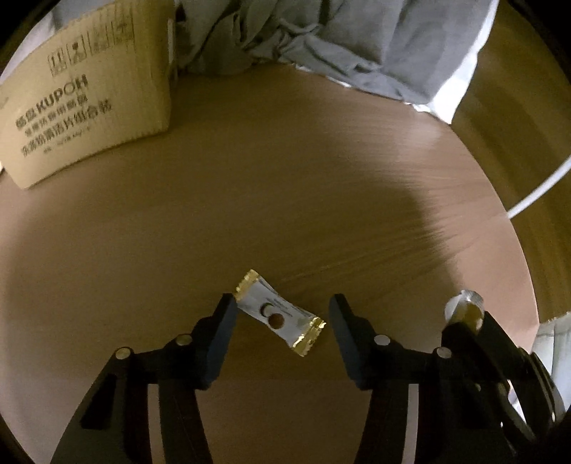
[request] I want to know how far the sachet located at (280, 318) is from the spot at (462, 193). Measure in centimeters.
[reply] I get 30.2 centimeters.
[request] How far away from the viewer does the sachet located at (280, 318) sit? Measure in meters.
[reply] 0.133 meters.
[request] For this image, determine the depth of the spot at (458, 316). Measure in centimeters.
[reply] The depth is 8.4 centimeters.
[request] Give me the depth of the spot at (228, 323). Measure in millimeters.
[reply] 99 millimeters from the camera.
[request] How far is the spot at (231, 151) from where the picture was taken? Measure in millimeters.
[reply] 181 millimeters or so.
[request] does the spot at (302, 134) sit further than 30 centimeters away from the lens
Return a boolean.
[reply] False
